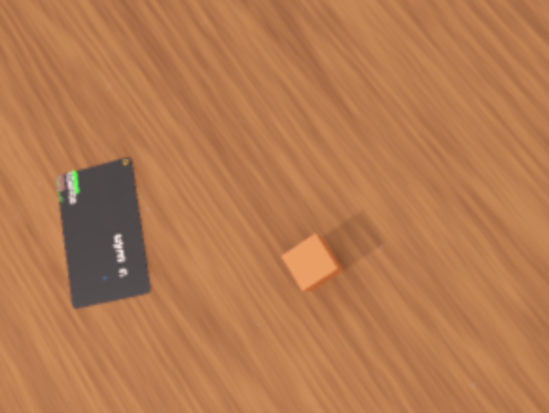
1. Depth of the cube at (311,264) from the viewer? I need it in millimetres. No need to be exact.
250
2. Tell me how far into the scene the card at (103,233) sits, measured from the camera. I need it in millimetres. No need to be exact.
312
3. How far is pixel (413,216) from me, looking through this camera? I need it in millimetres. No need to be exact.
260
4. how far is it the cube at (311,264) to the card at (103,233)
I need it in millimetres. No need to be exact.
139
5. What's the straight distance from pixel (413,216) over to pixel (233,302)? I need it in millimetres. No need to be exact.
112
